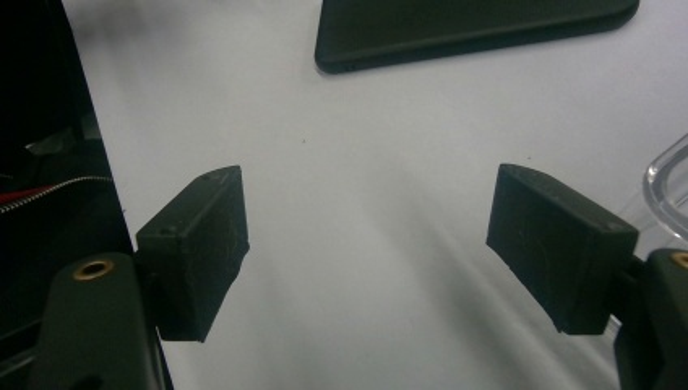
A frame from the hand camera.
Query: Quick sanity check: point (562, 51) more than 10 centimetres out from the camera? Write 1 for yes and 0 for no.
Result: 1
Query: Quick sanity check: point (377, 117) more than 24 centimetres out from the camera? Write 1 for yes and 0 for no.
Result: 0
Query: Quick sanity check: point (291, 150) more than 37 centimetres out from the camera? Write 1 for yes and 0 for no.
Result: 0
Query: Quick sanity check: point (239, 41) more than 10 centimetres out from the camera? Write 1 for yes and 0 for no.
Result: 1
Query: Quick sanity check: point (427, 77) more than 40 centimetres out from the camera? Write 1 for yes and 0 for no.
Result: 0
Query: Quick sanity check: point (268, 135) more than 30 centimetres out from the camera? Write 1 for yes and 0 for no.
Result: 0
